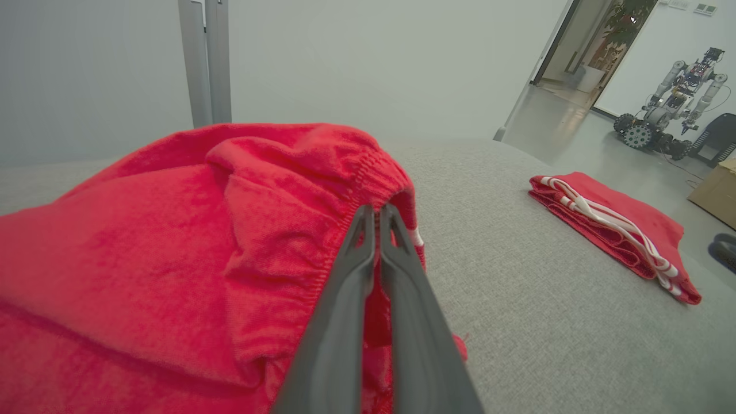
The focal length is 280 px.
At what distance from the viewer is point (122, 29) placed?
0.398 meters

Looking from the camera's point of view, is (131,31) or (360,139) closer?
(360,139)

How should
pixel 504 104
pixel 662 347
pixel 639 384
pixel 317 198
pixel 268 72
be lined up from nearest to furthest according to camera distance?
pixel 317 198
pixel 639 384
pixel 662 347
pixel 268 72
pixel 504 104

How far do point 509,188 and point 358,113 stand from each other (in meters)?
0.455

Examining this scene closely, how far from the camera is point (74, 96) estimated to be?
16.17 inches

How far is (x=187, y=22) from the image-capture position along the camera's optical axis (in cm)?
43.8

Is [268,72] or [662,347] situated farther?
[268,72]

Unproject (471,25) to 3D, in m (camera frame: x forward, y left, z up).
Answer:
(0.722, -0.260, 0.444)

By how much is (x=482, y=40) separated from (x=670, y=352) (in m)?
0.793

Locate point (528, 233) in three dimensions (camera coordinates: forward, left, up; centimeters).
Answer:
(29.0, -16.4, -3.8)

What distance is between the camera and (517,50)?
0.857 m

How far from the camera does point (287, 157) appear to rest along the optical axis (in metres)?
0.120

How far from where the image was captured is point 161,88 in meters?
0.471

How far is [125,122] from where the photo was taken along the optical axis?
470 mm

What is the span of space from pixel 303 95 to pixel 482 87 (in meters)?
0.578

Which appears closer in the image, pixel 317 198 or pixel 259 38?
pixel 317 198

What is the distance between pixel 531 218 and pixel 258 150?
0.303 metres

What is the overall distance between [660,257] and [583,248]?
6.7 centimetres

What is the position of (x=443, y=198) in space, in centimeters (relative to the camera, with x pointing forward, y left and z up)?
(30.5, -7.9, -0.1)

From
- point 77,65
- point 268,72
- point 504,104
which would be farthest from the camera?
point 504,104

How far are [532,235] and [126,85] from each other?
627 mm

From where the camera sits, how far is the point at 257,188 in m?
0.114

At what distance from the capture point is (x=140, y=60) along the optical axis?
43.2 cm
